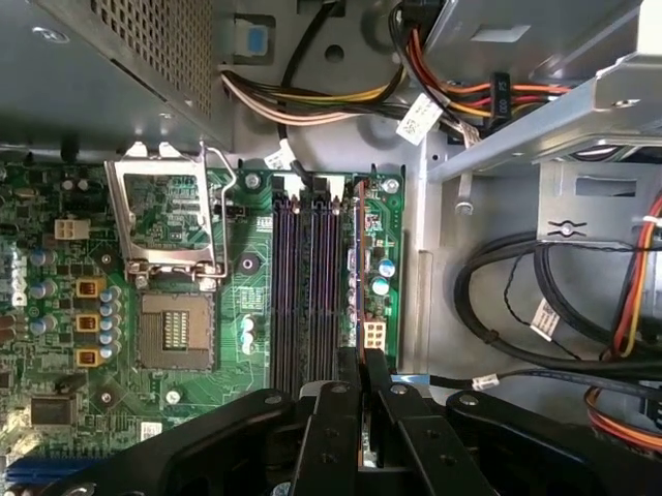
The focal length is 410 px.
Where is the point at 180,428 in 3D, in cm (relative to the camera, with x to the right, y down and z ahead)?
(-3.5, 4.1, 9.5)

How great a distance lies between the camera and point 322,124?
0.723ft

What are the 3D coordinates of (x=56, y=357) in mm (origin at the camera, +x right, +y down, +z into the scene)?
(-148, 56, 217)

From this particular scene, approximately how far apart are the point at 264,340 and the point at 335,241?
0.215 feet

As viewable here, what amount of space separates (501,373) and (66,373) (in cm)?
24.0

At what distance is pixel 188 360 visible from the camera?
0.708 ft

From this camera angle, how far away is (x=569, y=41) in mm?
159

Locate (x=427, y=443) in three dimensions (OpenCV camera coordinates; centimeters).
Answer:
(2.0, 4.0, 8.5)

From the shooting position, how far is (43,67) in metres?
0.10

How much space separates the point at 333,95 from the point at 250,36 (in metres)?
0.05

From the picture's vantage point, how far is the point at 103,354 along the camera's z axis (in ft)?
0.68

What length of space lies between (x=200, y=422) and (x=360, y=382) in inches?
2.28

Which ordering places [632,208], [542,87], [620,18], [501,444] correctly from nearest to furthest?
[501,444] < [620,18] < [632,208] < [542,87]

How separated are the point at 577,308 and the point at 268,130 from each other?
0.655ft

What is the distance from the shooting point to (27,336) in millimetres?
215

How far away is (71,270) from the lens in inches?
8.35

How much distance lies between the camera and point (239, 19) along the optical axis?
0.22 metres

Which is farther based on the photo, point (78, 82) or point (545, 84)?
point (545, 84)

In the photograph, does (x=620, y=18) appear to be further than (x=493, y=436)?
Yes

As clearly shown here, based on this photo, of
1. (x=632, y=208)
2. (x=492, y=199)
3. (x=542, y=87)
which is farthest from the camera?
(x=492, y=199)

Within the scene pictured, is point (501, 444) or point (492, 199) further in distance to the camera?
point (492, 199)

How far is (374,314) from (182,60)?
0.14 metres

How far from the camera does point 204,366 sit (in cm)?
21.6
